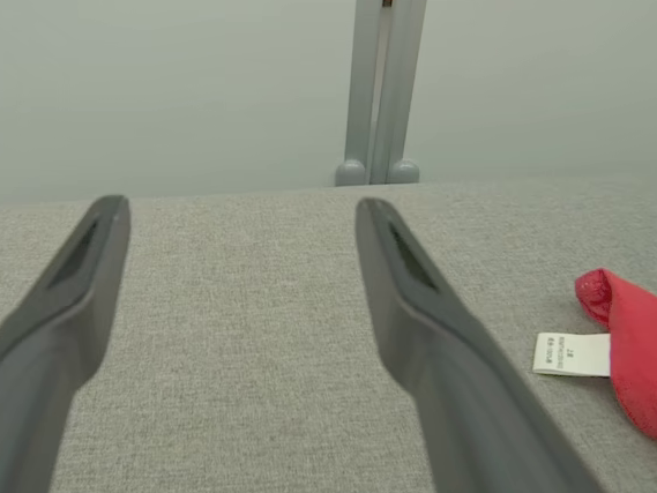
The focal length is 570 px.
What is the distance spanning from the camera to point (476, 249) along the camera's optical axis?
0.371m

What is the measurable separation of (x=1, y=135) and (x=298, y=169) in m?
0.383

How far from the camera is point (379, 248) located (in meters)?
0.101

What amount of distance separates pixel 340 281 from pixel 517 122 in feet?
1.712

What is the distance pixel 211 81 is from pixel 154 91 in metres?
0.072

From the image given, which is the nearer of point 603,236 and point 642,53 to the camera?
point 603,236

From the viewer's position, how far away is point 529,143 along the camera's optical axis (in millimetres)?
785

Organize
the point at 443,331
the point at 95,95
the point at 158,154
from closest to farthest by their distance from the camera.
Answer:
the point at 443,331 < the point at 95,95 < the point at 158,154

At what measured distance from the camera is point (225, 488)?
22.5 centimetres

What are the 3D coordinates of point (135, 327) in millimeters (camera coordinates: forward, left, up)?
(288, 100, -42)

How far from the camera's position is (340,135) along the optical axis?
737 millimetres

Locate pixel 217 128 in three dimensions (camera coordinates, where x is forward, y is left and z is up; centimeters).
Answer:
(69.5, 13.9, 14.9)

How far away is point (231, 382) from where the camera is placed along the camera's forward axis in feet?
0.871

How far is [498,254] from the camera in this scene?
14.48 inches

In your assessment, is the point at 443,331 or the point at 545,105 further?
the point at 545,105

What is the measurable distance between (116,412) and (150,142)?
0.503 metres

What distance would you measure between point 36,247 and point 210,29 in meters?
0.380

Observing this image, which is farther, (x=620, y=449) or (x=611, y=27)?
(x=611, y=27)

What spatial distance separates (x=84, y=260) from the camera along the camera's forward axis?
0.270ft

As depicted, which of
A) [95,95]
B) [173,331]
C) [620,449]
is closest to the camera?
[620,449]

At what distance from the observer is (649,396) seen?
0.260 m

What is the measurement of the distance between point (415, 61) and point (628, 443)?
20.67 inches

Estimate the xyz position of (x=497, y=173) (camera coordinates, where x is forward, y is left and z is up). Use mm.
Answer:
(804, -222, 100)
